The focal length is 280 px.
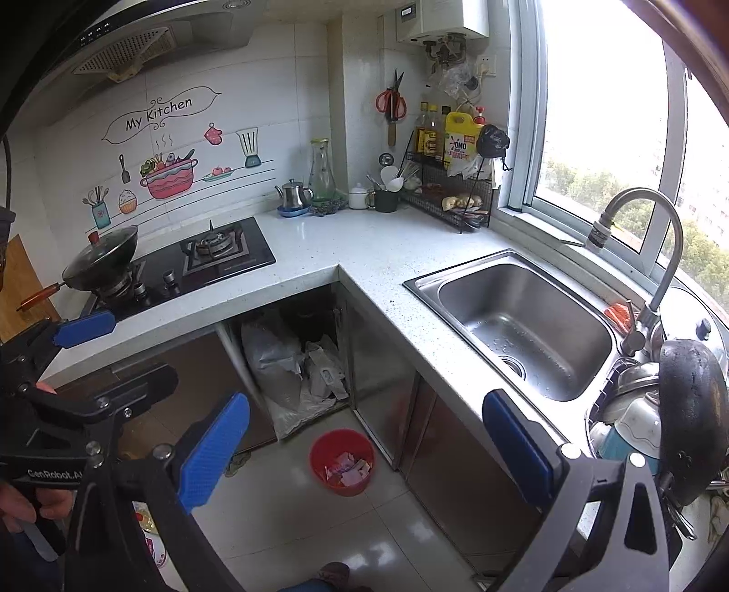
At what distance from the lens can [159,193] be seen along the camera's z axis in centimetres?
74.5

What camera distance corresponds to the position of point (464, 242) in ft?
2.506

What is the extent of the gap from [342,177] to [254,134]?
0.395 m

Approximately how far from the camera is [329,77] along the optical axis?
0.779 m

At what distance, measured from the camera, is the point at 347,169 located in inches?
37.02

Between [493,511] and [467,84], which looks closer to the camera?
[493,511]

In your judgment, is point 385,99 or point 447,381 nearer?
point 447,381

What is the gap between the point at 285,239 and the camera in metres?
0.791

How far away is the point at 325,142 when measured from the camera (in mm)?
870

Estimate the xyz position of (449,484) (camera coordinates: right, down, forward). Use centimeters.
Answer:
(20.1, 42.6, 55.5)

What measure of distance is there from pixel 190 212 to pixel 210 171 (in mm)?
173

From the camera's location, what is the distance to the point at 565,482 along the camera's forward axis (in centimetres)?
5.1

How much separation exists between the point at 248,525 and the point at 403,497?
626mm

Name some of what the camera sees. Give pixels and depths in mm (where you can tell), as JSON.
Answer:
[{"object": "steel sink", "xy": [524, 324], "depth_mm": 718}, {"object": "faucet", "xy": [678, 244]}, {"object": "red bin", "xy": [342, 462], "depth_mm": 941}]

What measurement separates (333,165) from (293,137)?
0.212 metres

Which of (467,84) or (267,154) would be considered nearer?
(467,84)

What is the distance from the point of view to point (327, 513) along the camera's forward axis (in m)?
0.830

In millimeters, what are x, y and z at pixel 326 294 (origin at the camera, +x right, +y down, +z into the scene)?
(-139, -51, 952)
